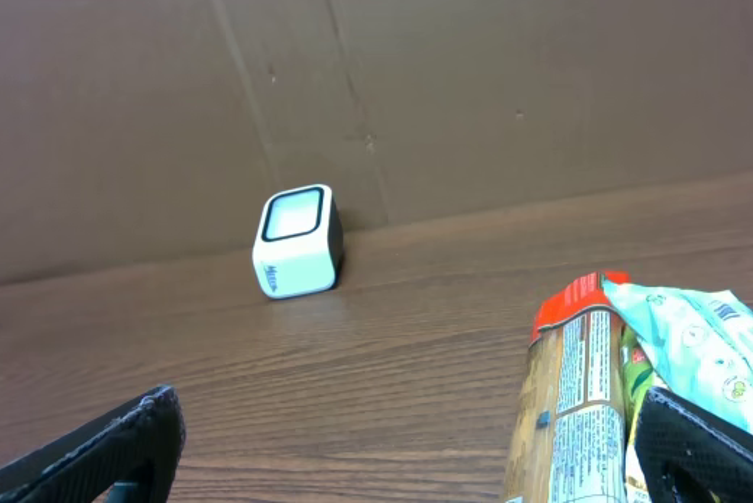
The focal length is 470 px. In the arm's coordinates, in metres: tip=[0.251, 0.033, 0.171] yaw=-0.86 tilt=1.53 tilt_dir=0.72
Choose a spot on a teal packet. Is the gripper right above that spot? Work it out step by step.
Teal packet: at (721, 366)
Where the gripper would land: below the image
Error right in the image: about 0.118 m
Error up in the image: about 0.090 m
Image right, in the arm's axes = (cos(yaw), sin(yaw)) = (cos(-0.86), sin(-0.86)) = (0.652, -0.758)
Image up, in the arm's axes = (-sin(yaw), cos(yaw)) = (0.758, 0.652)
Move = error right * image right + error up * image up = 0.118 * (0.652, -0.758) + 0.090 * (0.758, 0.652) = (0.145, -0.031) m
New position = tip + move = (0.251, 0.033) + (0.145, -0.031) = (0.396, 0.002) m
Length of the move = sqrt(0.145^2 + (-0.031)^2) = 0.148 m
Lined up (within 0.02 m)? 0.148 >= 0.02, so no
